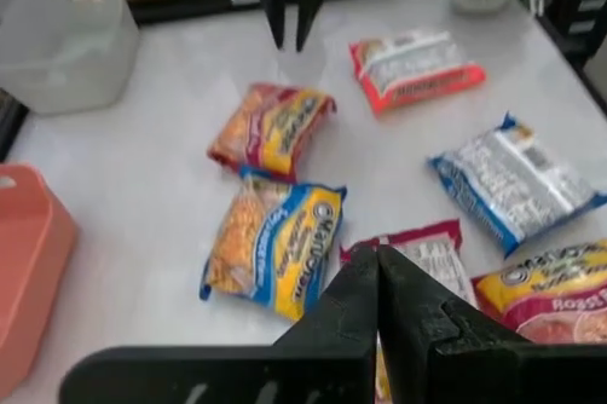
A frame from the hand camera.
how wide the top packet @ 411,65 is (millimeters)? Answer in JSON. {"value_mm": 129}
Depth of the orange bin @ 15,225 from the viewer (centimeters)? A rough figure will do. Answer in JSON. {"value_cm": 41}
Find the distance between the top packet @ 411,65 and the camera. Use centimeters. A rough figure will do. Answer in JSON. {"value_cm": 47}
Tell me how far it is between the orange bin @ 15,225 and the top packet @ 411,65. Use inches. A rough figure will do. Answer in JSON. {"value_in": 19}
